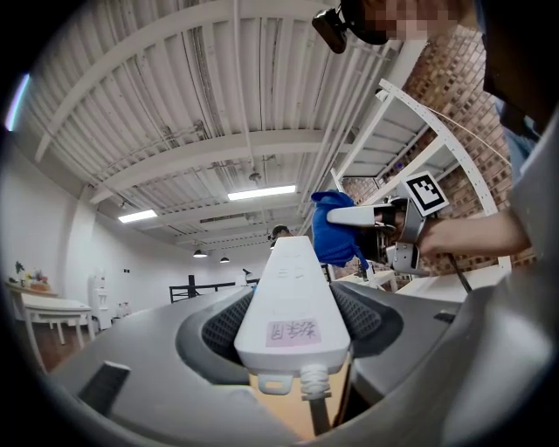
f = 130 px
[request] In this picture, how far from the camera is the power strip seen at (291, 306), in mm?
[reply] Roughly 81 mm.
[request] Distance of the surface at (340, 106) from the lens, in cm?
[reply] Roughly 130.5 cm.
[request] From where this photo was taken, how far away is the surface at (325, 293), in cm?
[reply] Roughly 9.0 cm.
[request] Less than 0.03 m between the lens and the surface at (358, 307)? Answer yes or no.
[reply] No.
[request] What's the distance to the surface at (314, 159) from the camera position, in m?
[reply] Roughly 2.356 m.
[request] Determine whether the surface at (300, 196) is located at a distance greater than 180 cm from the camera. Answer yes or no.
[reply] Yes.
